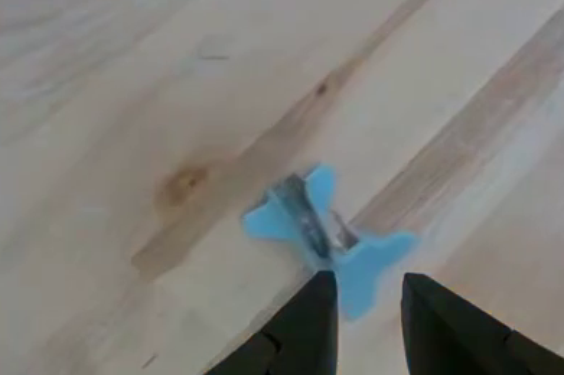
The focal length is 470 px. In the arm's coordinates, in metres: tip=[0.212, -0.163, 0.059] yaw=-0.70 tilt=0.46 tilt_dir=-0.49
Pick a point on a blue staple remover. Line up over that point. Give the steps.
Blue staple remover: at (294, 217)
Spot straight below the gripper: (271, 217)
Offset right in the picture ≈ 0.008 m
Offset up in the picture ≈ -0.001 m
Picture right, in the arm's axes = (cos(yaw), sin(yaw)) = (cos(-0.70), sin(-0.70)) = (0.765, -0.644)
Picture up, in the arm's axes = (-sin(yaw), cos(yaw)) = (0.644, 0.765)
Move = offset right × picture right + offset up × picture up = 0.008 × (0.765, -0.644) + (-0.001) × (0.644, 0.765) = (0.005, -0.006) m
Target = tip + move = (0.212, -0.163) + (0.005, -0.006) = (0.217, -0.169) m
Length of the move = √(0.005² + (-0.006)²) = 0.008 m
Lined up already (within 0.02 m)? 0.008 < 0.02, so yes
